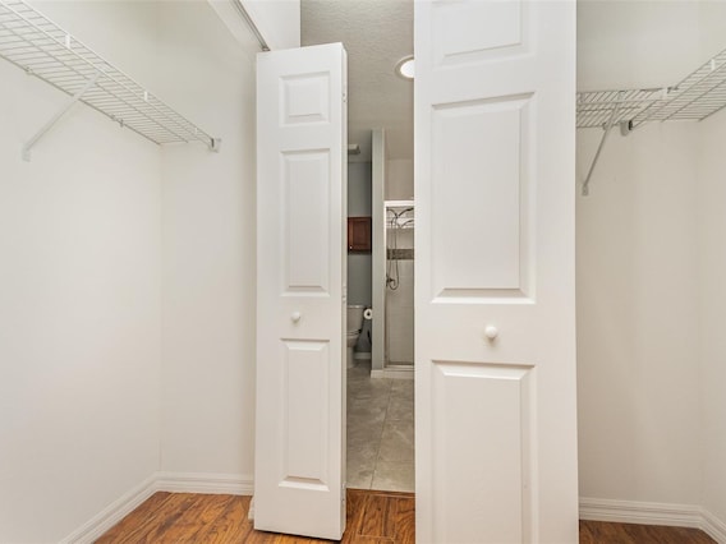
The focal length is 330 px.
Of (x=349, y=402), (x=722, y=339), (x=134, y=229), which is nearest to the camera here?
(x=722, y=339)

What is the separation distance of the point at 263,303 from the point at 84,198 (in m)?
0.80

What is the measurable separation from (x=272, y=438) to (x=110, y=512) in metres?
0.76

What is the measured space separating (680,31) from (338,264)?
178 centimetres

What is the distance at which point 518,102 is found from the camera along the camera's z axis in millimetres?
1012

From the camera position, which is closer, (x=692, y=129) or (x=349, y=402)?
(x=692, y=129)

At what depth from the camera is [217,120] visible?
1.71 metres

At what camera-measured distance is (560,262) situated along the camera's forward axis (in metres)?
0.98

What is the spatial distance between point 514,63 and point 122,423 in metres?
2.10

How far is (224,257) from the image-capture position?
5.57ft

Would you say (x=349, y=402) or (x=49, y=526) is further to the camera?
(x=349, y=402)

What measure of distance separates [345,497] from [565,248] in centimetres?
138

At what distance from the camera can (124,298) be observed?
5.08 feet

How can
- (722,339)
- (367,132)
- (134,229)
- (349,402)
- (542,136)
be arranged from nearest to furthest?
1. (542,136)
2. (722,339)
3. (134,229)
4. (349,402)
5. (367,132)

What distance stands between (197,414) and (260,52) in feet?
5.65

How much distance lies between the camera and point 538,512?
0.98m

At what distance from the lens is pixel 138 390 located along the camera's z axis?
1614 mm

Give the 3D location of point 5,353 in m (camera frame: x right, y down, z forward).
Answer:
(-1.14, 0.26, 1.12)

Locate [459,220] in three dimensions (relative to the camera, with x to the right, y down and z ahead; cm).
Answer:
(32, -17, 106)

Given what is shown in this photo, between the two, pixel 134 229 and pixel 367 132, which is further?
pixel 367 132

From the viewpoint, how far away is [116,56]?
1483 mm

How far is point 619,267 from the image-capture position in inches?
54.9

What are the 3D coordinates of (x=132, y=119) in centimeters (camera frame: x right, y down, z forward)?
(-101, -67, 151)
